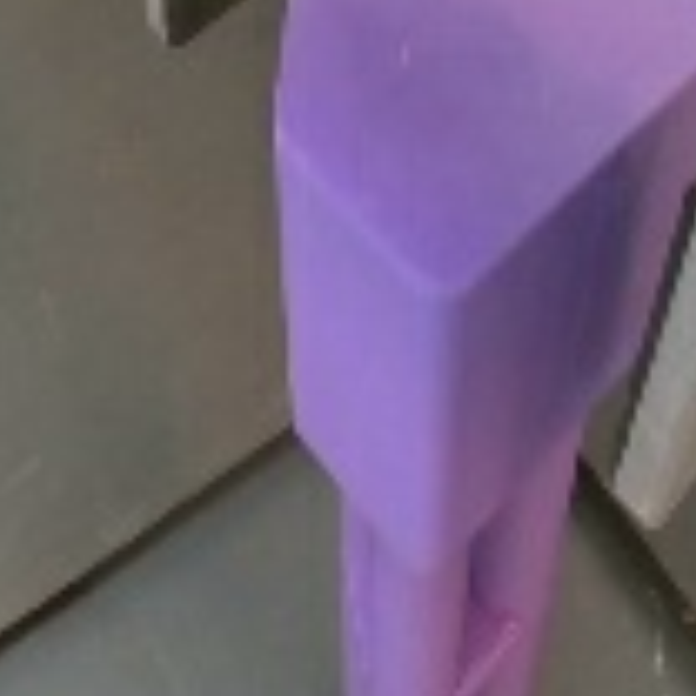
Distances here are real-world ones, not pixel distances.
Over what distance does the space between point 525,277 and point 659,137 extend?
0.02 metres

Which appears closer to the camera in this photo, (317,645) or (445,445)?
(445,445)

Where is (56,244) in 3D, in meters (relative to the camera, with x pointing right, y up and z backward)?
(-0.068, 0.018, -0.246)

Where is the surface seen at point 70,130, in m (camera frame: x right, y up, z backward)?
(-0.065, 0.038, -0.246)

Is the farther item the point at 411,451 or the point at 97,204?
the point at 97,204

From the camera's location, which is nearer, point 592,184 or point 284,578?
point 592,184

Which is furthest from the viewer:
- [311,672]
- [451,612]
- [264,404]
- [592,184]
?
[264,404]

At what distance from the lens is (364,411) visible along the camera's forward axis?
0.413 ft

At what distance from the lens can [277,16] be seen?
0.874 feet

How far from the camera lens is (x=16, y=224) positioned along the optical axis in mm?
242

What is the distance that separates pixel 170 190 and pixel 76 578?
0.244ft

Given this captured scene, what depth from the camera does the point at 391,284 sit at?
0.358 ft

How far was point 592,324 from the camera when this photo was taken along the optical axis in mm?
132

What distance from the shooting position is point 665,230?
0.14 metres

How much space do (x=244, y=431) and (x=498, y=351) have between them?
0.525 feet

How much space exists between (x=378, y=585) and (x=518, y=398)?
0.04m

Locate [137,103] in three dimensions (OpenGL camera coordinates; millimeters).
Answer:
(-50, 44, -253)

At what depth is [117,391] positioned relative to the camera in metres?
0.25

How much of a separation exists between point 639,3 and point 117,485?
16.7cm

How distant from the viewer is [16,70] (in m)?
0.24

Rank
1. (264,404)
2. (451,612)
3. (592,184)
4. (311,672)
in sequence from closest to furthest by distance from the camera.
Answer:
(592,184) < (451,612) < (311,672) < (264,404)

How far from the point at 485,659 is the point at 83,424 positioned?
0.11m

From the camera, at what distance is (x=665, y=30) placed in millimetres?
125
